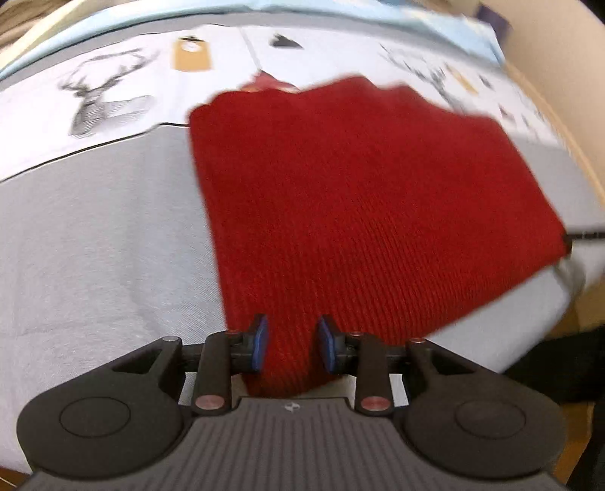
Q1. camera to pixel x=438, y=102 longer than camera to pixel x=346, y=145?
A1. Yes.

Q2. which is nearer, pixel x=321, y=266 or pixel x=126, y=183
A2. pixel x=321, y=266

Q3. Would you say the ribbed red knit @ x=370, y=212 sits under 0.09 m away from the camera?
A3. No.

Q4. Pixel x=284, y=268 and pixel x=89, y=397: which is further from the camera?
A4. It would be pixel x=284, y=268.

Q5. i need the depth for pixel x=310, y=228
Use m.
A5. That's 0.178 m.

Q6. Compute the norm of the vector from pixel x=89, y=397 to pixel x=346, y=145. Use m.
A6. It comes to 0.237 m.

